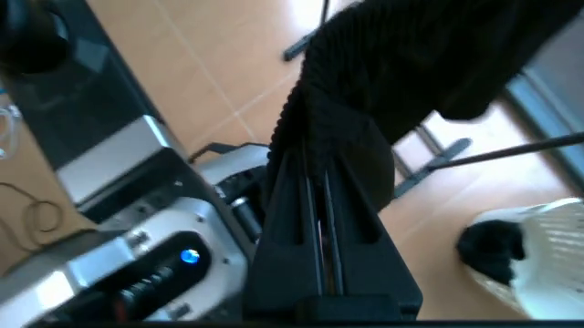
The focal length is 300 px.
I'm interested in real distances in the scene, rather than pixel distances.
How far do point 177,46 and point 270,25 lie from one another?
431 mm

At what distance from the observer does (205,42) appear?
1328mm

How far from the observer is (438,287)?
115.3cm

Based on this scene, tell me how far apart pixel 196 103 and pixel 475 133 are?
1.179m

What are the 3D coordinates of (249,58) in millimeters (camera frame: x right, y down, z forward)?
(-181, -473, 1311)

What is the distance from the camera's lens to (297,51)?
1293 millimetres

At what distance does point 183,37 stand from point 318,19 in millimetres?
614

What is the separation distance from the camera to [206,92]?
4.265 ft

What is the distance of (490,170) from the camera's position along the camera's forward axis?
1.177 meters

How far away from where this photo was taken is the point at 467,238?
1.156 m

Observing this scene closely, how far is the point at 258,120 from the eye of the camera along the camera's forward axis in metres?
1.277

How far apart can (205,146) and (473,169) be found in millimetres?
1105

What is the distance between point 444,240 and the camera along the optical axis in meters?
1.168

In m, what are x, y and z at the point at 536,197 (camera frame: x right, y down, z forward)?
(0.971, 0.127, 1.154)

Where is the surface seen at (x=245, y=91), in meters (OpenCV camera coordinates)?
(-0.198, -0.323, 1.295)

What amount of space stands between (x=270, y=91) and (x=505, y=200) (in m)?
1.054

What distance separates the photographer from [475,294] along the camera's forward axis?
3.737ft

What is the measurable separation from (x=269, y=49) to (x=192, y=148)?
0.552 meters
